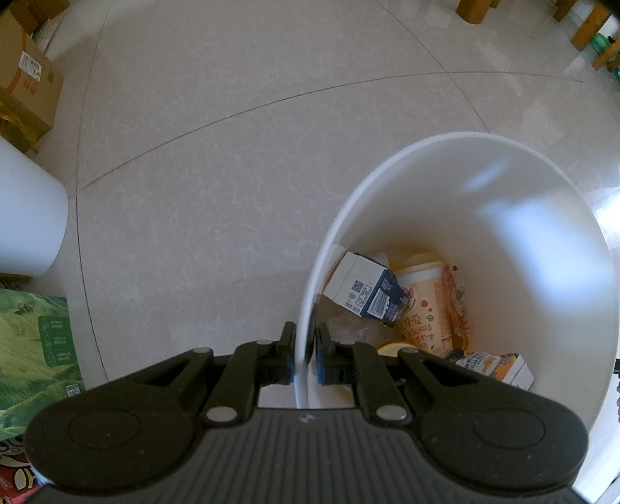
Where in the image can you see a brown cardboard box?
(26, 85)

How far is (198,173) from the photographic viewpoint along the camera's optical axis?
0.38 meters

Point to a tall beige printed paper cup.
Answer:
[424, 302]

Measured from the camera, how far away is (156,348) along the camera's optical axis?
0.34m

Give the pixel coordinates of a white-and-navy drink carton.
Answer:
(364,291)

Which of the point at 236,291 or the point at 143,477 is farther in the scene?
the point at 236,291

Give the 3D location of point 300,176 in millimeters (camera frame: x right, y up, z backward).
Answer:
(-11, 110, -385)

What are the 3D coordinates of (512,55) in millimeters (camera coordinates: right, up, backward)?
(563, 555, -481)

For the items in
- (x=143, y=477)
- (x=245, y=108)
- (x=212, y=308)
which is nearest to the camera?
(x=143, y=477)

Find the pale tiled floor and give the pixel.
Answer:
(216, 163)

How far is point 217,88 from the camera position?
0.41 meters

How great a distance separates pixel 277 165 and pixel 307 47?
0.892ft

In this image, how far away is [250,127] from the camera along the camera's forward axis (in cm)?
39.7

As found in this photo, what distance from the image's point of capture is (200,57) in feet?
1.40

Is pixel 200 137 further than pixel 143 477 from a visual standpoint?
Yes

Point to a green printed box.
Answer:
(34, 341)

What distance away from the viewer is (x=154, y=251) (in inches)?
14.16

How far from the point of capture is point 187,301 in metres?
0.35

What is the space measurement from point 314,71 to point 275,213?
0.890 ft

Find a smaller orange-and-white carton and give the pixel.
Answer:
[498,366]

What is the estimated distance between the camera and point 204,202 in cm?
37.4

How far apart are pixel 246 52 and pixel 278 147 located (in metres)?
0.24

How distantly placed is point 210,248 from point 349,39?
18.68 inches
